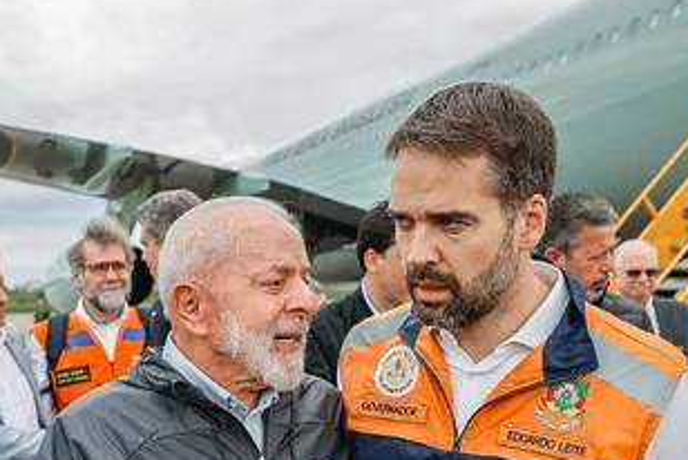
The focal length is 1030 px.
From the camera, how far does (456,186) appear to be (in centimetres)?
192

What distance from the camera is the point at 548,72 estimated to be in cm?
1344

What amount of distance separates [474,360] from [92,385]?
3105 millimetres

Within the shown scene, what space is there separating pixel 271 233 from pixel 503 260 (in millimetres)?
469

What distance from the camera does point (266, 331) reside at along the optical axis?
1962 millimetres

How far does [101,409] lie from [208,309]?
276 millimetres

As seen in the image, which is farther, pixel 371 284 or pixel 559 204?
pixel 559 204

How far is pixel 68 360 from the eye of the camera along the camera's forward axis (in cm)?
472

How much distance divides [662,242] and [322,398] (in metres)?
7.76

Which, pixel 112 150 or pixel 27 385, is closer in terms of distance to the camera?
pixel 27 385

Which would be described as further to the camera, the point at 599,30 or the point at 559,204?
the point at 599,30

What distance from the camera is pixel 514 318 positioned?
1.98 metres

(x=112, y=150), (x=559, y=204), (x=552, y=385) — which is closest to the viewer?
(x=552, y=385)

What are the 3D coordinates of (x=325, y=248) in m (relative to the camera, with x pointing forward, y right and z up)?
(15.58, -0.27, -0.30)

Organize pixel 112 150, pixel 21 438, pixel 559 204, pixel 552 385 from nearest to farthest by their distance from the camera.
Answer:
pixel 552 385 < pixel 21 438 < pixel 559 204 < pixel 112 150

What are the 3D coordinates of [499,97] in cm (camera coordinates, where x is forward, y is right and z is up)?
(197, 30, 25)

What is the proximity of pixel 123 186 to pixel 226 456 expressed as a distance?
38.5 ft

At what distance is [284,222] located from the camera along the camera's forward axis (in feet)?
7.03

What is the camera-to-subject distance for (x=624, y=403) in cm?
180

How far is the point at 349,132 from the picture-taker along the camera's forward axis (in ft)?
70.9

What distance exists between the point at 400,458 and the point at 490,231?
0.46 metres

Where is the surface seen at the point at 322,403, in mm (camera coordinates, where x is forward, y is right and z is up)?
(2039, -41, -345)

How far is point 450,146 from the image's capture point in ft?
6.32
